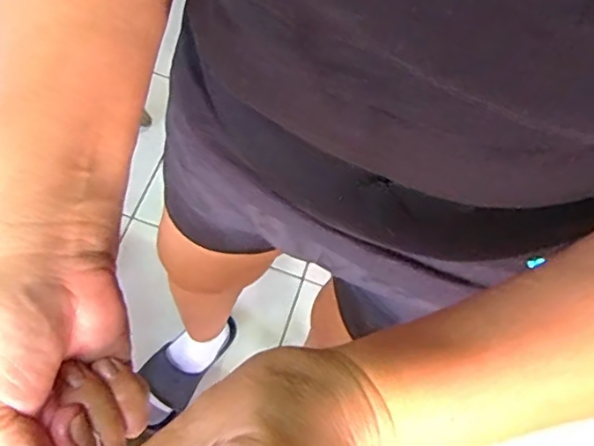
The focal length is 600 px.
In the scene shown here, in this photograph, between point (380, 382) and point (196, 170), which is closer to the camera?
point (380, 382)

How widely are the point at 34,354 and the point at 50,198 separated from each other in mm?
62

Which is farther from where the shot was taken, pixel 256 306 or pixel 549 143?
pixel 256 306

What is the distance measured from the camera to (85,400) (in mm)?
234

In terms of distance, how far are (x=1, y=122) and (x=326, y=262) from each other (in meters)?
0.313

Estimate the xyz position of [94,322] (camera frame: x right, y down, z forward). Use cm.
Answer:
(-8.2, 4.0, 23.7)

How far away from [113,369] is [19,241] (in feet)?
0.228

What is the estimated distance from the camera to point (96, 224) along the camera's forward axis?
244 mm

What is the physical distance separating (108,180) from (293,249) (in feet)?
0.874

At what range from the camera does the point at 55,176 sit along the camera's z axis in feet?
0.774

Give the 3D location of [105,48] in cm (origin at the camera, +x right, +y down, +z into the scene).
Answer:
(-8.6, -7.9, 26.2)

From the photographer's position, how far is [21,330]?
8.09 inches

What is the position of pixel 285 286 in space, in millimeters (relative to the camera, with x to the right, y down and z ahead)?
(-24, 132, 1247)

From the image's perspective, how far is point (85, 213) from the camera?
0.242 metres

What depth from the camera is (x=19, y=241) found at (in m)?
0.218

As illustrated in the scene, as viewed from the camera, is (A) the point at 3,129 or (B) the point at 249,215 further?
(B) the point at 249,215

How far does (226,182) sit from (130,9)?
23.5 centimetres

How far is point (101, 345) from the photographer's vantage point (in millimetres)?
243

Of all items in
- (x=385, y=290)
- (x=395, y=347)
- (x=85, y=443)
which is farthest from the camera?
(x=385, y=290)

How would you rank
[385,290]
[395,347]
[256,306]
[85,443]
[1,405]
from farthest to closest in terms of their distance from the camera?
[256,306] → [385,290] → [395,347] → [85,443] → [1,405]

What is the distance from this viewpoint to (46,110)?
0.796 ft

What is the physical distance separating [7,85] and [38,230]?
0.072 metres

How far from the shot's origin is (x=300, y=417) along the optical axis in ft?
0.663
